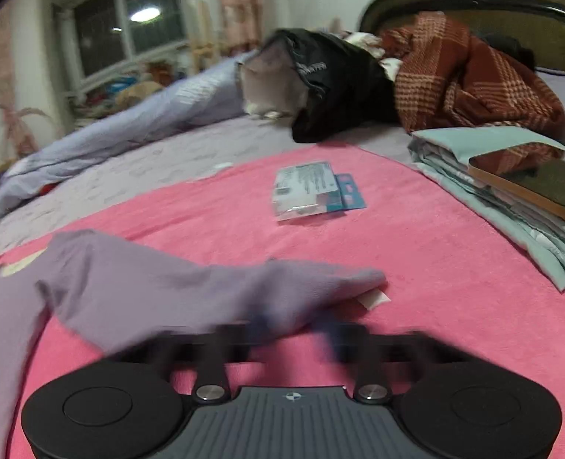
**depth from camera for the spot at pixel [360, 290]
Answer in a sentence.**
I'd say 156 mm.

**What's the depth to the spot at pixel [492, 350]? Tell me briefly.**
116 mm.

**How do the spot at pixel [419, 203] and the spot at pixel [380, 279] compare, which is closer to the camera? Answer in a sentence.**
The spot at pixel [380, 279] is nearer the lens.

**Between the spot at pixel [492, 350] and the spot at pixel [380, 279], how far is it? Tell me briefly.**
Just about 88 mm.

